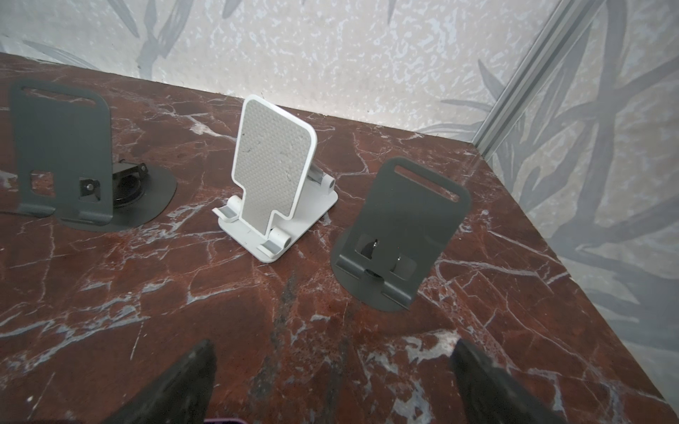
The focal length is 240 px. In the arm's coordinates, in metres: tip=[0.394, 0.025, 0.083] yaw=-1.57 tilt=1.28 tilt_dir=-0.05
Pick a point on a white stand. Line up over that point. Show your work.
White stand: pixel (279, 133)
Going straight down, the gripper lands at: (308, 396)
Error right in the picture ≈ -0.037 m
Error up in the picture ≈ 0.121 m
Picture right, in the arm's axes = (cos(yaw), sin(yaw)) = (cos(-1.57), sin(-1.57)) = (0.001, -1.000)
Picture up, in the arm's axes = (-sin(yaw), cos(yaw)) = (1.000, 0.001)
Move = error right × picture right + error up × picture up = -0.037 × (0.001, -1.000) + 0.121 × (1.000, 0.001) = (0.121, 0.037) m
Target = tip + move = (0.394, 0.025) + (0.121, 0.037) = (0.515, 0.062) m
Distance to move = √(0.121² + 0.037²) = 0.127 m
Lined up before moving (within 0.02 m)? 0.127 ≥ 0.02, so no
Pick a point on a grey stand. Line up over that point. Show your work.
Grey stand: pixel (385, 253)
Going straight down, the gripper lands at: (308, 396)
Error right in the picture ≈ 0.045 m
Error up in the picture ≈ 0.069 m
Picture right, in the arm's axes = (cos(yaw), sin(yaw)) = (cos(-1.57), sin(-1.57)) = (0.001, -1.000)
Picture up, in the arm's axes = (-sin(yaw), cos(yaw)) = (1.000, 0.001)
Move = error right × picture right + error up × picture up = 0.045 × (0.001, -1.000) + 0.069 × (1.000, 0.001) = (0.069, -0.045) m
Target = tip + move = (0.394, 0.025) + (0.069, -0.045) = (0.463, -0.020) m
Distance to move = √(0.069² + (-0.045)²) = 0.082 m
Lined up before moving (within 0.02 m)? 0.082 ≥ 0.02, so no
